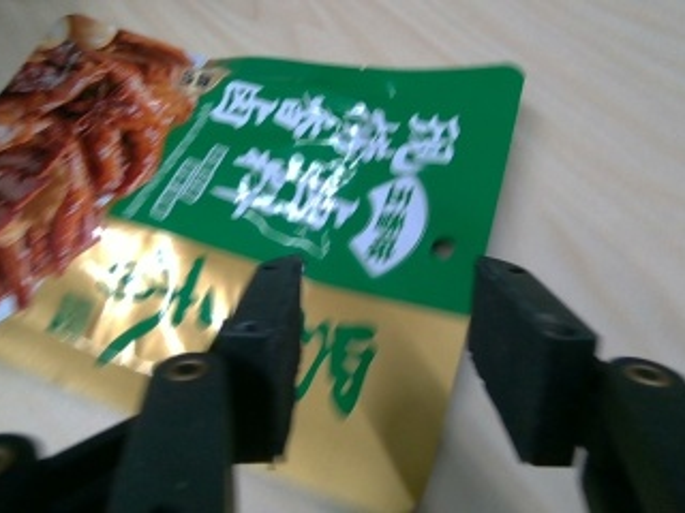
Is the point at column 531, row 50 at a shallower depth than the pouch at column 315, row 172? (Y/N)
N

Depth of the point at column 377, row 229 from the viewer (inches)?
6.3 inches

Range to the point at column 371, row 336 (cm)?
14.5 centimeters

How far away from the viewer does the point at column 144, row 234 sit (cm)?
16.7 centimeters

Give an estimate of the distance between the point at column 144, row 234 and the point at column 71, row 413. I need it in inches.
2.5 inches

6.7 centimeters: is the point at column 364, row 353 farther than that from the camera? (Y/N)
Y

